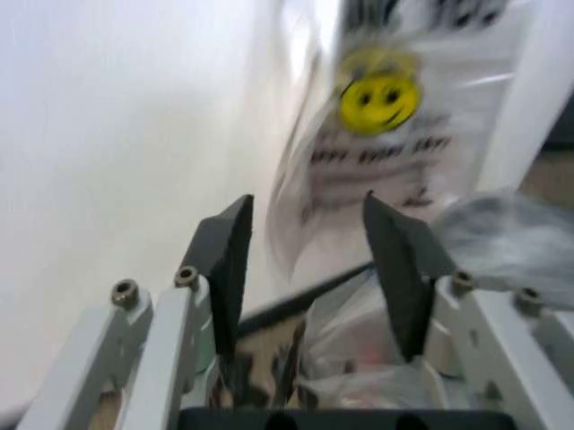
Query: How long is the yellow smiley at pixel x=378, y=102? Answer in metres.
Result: I make the yellow smiley at pixel x=378, y=102 about 0.103 m.
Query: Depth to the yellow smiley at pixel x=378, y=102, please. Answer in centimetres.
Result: That's 36.7 cm.
